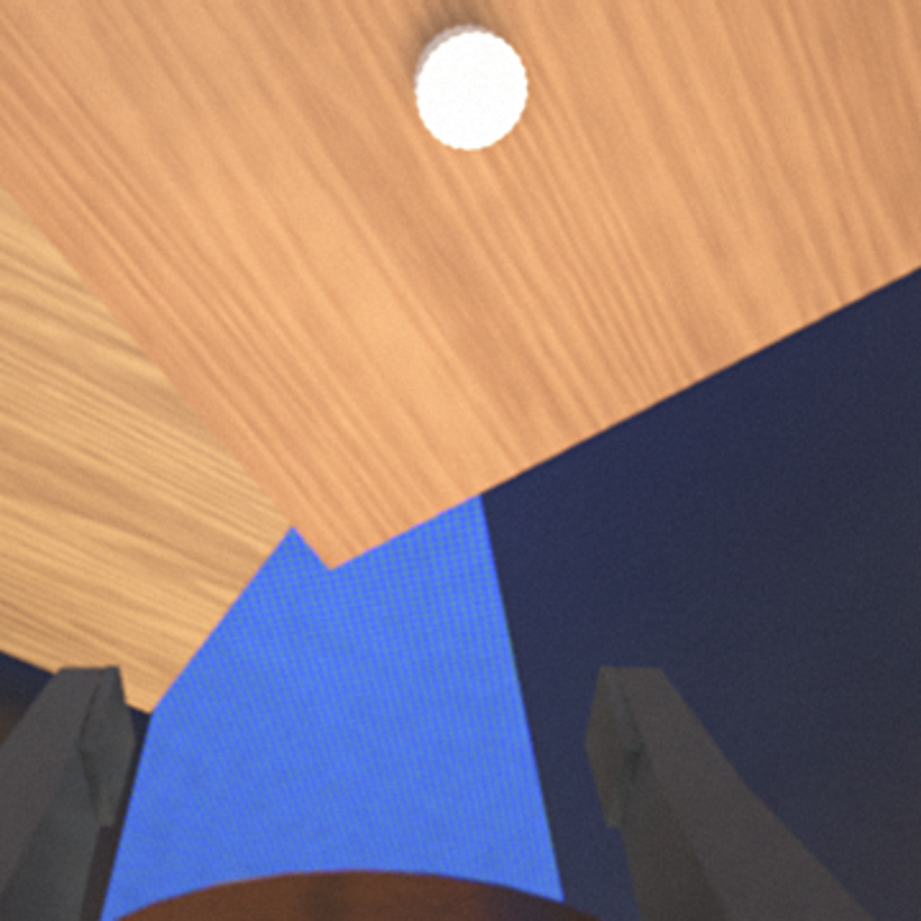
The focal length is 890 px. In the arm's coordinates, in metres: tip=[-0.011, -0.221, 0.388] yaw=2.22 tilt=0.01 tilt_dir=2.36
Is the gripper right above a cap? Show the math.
Cap: pixel (469, 85)
Going straight down, the gripper lands at: (357, 185)
Error right in the picture ≈ 0.044 m
Error up in the picture ≈ 0.045 m
Picture right, in the arm's axes = (cos(yaw), sin(yaw)) = (cos(2.22), sin(2.22)) = (-0.605, 0.797)
Picture up, in the arm's axes = (-sin(yaw), cos(yaw)) = (-0.797, -0.605)
Move = error right · picture right + error up · picture up = 0.044 · (-0.605, 0.797) + 0.045 · (-0.797, -0.605) = (-0.062, 0.008) m
Goal = tip + move = (-0.011, -0.221) + (-0.062, 0.008) = (-0.073, -0.213) m
Length of the move = √((-0.062)² + 0.008²) = 0.063 m
Lined up (within 0.02 m)? 0.063 ≥ 0.02, so no
